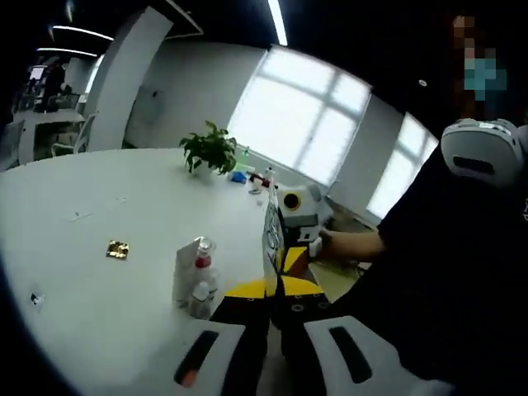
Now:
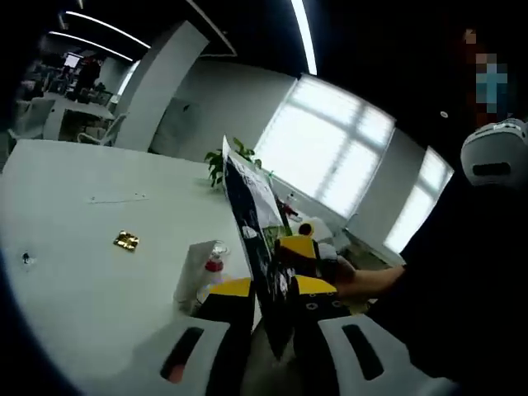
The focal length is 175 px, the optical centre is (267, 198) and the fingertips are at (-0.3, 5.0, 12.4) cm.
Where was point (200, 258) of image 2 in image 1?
[189, 258]
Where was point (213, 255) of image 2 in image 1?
[200, 252]
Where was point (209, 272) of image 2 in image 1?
[199, 269]
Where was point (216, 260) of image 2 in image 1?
[204, 256]
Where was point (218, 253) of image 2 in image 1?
[204, 250]
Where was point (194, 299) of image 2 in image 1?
[190, 296]
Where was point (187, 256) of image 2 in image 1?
[177, 258]
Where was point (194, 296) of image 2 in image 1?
[190, 294]
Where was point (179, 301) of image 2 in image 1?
[177, 300]
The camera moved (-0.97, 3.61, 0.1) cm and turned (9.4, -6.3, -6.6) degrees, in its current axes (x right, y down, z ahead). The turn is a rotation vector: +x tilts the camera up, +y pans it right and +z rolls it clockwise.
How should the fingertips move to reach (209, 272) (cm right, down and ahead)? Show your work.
Match in image 1: (199, 269)
Lens distortion: noticeable, but triangulation still works here
Without the rotation = (199, 269) rotated by (-9.4, 6.3, 6.6) degrees = (206, 294)
Disparity in y = 294 − 272 = 22 px
Pixels from centre = 294 − 198 = 96 px
Depth = (focal length × move down − pixels from centre × move ahead) ÷ disparity = (175 × 3.61 − 96 × 0.1) ÷ 22 = (631.75 − 9.6) ÷ 22 = 622.15 ÷ 22 = 28.3 cm
Right of the camera ≈ -10.4 cm
Down from the camera ≈ 13.4 cm
From the fingertips = (right, down, depth) − fingertips = (-10.4, 13.4, 28.3) − (-0.3, 5.0, 12.4) = (-10.1, 8.4, 15.9) cm
Would the fingertips close on that exact spot? no
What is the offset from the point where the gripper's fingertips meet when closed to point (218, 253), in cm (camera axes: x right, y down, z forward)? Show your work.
Match in image 1: (204, 250)
Lens distortion: small
Without the rotation = (204, 250) rotated by (-9.4, 6.3, 6.6) degrees = (215, 274)
Disparity in y = 274 − 253 = 21 px
Pixels from centre = 274 − 198 = 76 px
Depth = (focal length × move down − pixels from centre × move ahead) ÷ disparity = (175 × 3.61 − 76 × 0.1) ÷ 21 = (631.75 − 7.6) ÷ 21 = 624.15 ÷ 21 = 29.7 cm
Right of the camera ≈ -8.9 cm
Down from the camera ≈ 10.1 cm
From the fingertips = (right, down, depth) − fingertips = (-8.9, 10.1, 29.7) − (-0.3, 5.0, 12.4) = (-8.6, 5.1, 17.3) cm
Would the fingertips close on that exact spot? no
